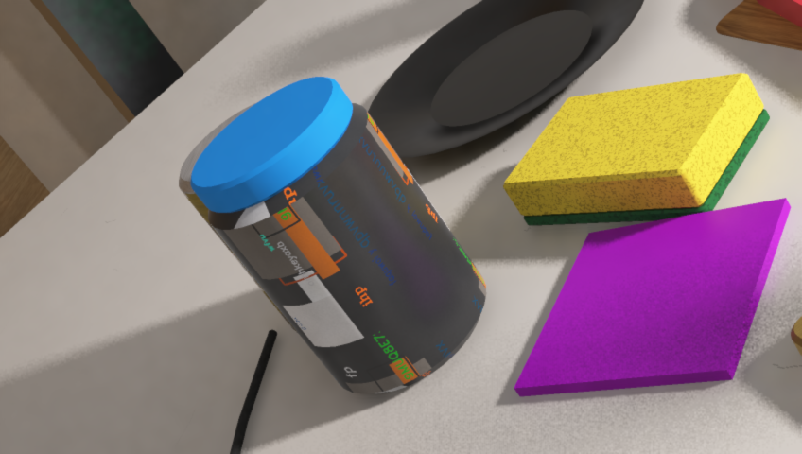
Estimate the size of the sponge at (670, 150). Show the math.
Actual span ≈ 12.0 cm
Opposite edges: (511, 173), (757, 138)
Span in pixels = √((757 - 511)² + (173 - 138)²) = 248 px
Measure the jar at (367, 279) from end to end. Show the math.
Actual span ≈ 14.9 cm
Opposite edges: (247, 109), (432, 372)
Span in pixels = √((432 - 247)² + (372 - 109)²) = 322 px
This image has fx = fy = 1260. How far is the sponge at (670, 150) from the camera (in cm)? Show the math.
Distance from the camera = focal length × actual span / span in pixels = 1260 × 12.0 / 248 = 61.0 cm
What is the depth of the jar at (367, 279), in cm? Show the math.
Distance from the camera = focal length × actual span / span in pixels = 1260 × 14.9 / 322 = 58.3 cm
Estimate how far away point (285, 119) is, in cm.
55.4
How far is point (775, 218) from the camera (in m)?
0.52
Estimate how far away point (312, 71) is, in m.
1.02
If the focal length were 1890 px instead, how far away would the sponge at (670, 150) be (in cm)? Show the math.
Distance from the camera = focal length × actual span / span in pixels = 1890 × 12.0 / 248 = 91.5 cm
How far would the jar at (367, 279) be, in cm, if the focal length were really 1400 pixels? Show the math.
Distance from the camera = focal length × actual span / span in pixels = 1400 × 14.9 / 322 = 64.8 cm
